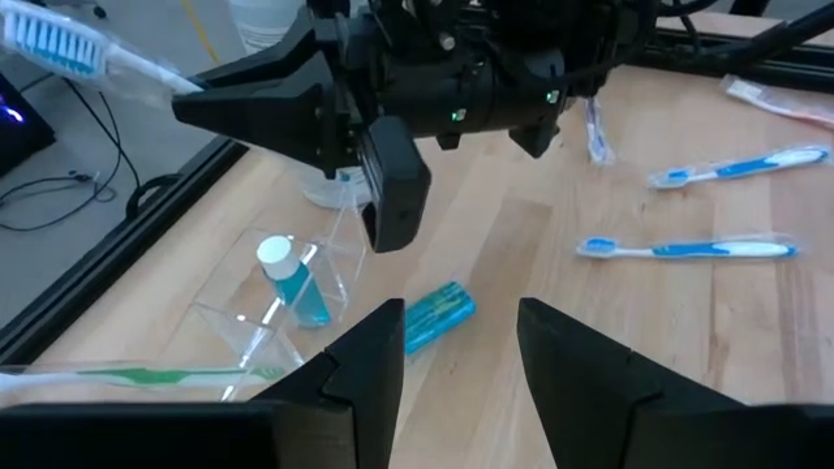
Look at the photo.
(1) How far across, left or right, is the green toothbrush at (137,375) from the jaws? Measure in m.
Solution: 0.163m to the left.
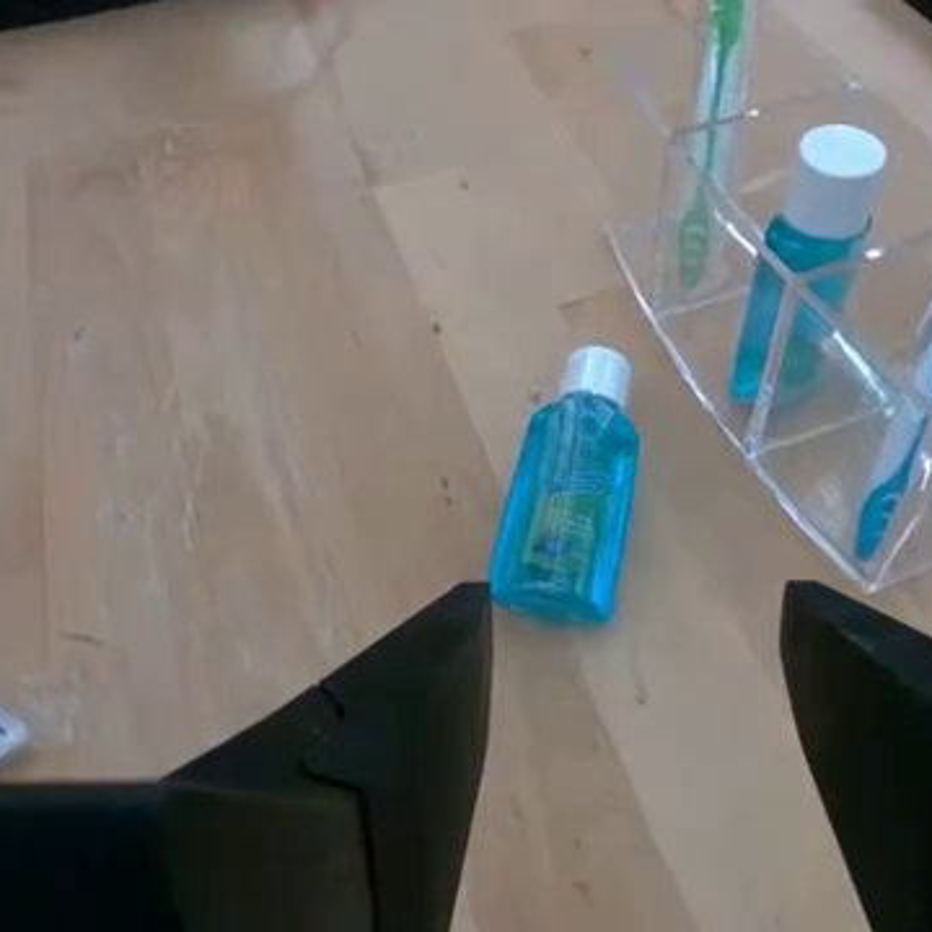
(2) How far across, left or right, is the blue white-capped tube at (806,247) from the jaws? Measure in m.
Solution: 0.058m to the right.
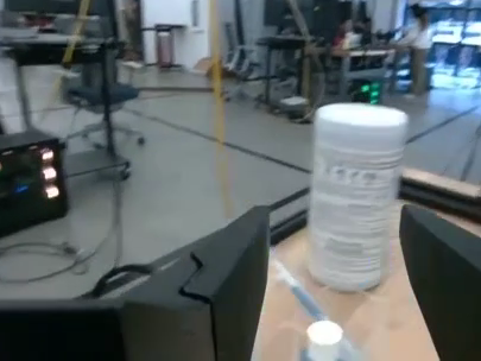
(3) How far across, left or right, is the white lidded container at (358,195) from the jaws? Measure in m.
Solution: 0.055m to the right.
